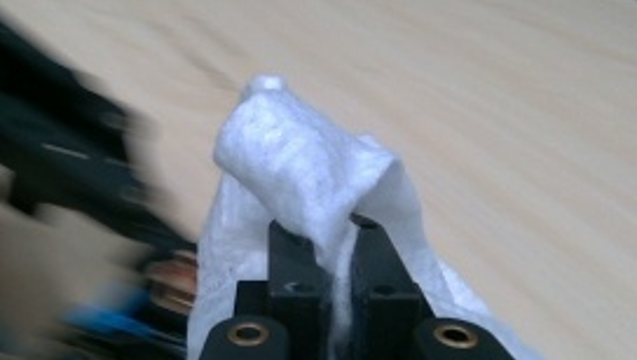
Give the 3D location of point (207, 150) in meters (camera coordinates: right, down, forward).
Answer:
(-0.054, -0.014, 0.245)

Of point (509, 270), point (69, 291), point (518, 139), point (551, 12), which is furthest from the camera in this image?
point (551, 12)

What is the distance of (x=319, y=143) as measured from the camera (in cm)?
9.9

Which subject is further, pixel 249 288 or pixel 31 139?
pixel 31 139

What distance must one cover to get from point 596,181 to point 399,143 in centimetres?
9.5

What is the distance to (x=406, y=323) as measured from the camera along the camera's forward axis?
0.240 feet

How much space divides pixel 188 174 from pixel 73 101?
100 mm

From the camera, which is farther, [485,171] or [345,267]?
[485,171]

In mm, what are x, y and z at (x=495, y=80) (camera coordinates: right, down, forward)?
(104, -58, 316)

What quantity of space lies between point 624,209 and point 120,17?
1.014 feet

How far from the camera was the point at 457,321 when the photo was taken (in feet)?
0.236

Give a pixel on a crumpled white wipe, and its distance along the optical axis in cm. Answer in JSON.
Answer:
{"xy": [305, 174], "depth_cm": 9.4}

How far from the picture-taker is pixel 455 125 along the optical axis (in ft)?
0.919

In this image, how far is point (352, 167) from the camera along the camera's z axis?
10.0cm

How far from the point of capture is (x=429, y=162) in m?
0.256

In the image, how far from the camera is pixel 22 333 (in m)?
0.166

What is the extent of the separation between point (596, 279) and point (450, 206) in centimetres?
6.3

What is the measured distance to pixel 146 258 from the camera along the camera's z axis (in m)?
0.123
